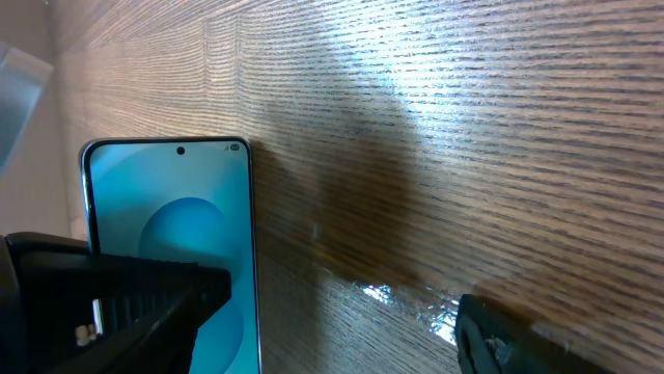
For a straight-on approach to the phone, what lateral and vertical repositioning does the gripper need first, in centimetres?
left: 6.3 cm and up: 1.4 cm
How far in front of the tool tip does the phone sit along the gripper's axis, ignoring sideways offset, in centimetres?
about 4.8 cm
